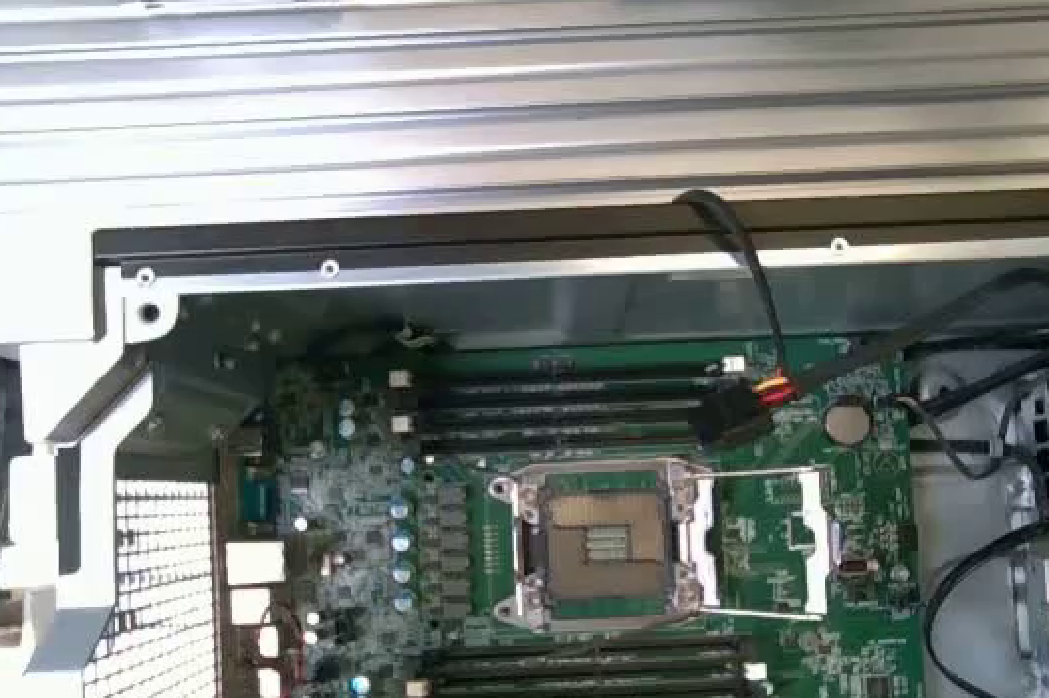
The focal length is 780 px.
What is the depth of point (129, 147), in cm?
38.4
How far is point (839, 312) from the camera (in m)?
0.300
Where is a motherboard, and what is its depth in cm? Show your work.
Pixel: (528, 570)
Endpoints: (293, 612), (916, 585)
Size in the image = √((916 - 293)² + (612 - 585)²) = 624 px
Physical size ≈ 28.6 cm
Depth = focal length · physical size / size in the image = 780 · 28.6 / 624 = 35.8 cm
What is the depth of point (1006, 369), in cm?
36.7
